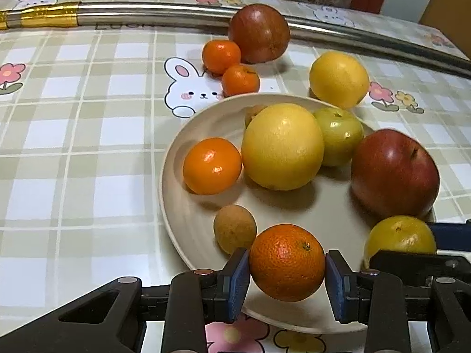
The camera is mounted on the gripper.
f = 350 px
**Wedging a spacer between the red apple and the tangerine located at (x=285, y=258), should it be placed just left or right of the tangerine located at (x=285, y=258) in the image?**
right

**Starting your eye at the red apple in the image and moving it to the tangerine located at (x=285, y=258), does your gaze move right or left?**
left

